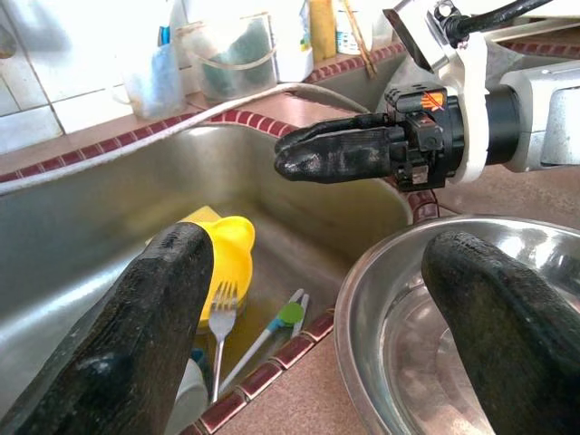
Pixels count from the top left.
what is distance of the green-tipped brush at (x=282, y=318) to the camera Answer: about 36.7 centimeters
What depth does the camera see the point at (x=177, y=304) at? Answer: about 7.6 centimeters
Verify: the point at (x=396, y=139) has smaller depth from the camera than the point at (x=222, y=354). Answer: yes
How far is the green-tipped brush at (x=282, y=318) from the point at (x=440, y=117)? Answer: about 24.9 centimeters
